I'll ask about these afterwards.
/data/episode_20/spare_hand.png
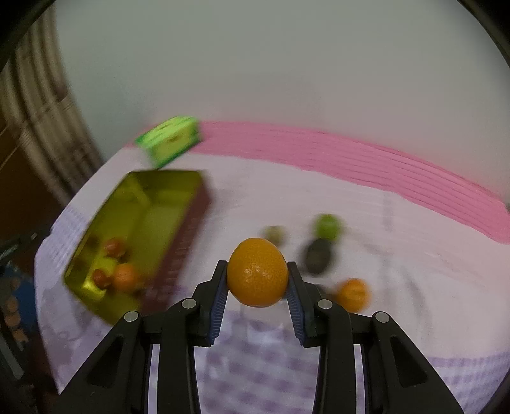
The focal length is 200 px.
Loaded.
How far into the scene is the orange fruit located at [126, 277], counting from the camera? about 19.3cm
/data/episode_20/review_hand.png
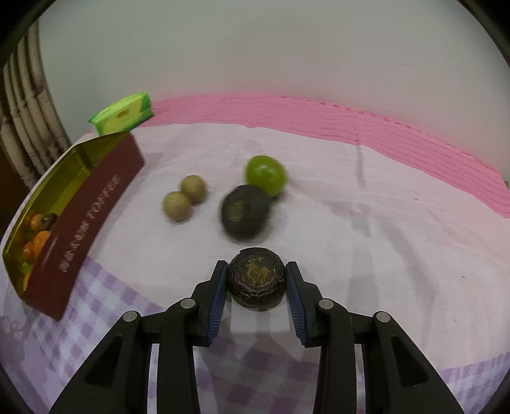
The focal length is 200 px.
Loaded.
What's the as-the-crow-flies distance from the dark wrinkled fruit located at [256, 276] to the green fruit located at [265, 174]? about 7.9cm
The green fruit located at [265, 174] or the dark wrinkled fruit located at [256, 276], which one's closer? the dark wrinkled fruit
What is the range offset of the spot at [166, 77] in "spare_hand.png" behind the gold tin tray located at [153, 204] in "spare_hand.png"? about 10.3cm
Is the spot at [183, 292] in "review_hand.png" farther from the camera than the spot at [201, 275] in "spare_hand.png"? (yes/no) no
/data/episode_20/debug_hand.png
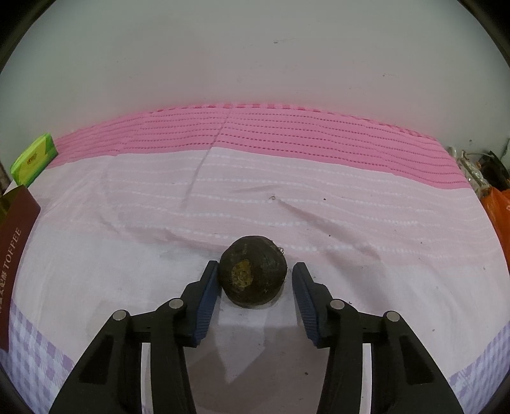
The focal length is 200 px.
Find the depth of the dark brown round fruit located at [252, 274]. about 9.6cm
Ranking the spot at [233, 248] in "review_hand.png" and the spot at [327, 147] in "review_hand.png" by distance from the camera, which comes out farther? the spot at [327, 147] in "review_hand.png"
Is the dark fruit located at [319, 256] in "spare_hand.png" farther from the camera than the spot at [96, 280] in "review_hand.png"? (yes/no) yes
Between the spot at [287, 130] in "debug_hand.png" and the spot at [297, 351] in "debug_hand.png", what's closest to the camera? the spot at [297, 351] in "debug_hand.png"
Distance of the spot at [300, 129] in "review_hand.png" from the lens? about 24.8cm
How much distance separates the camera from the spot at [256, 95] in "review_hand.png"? about 34.6cm
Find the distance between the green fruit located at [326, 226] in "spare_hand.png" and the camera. about 21.3cm
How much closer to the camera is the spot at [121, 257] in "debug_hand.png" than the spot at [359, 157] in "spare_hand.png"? 21.2cm
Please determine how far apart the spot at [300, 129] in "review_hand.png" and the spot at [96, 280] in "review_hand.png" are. about 29.3cm
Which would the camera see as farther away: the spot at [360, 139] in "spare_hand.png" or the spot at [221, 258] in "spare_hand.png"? the spot at [360, 139] in "spare_hand.png"
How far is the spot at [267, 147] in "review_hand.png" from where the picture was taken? about 22.1cm
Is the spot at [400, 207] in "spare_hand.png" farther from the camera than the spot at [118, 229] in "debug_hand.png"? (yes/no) yes
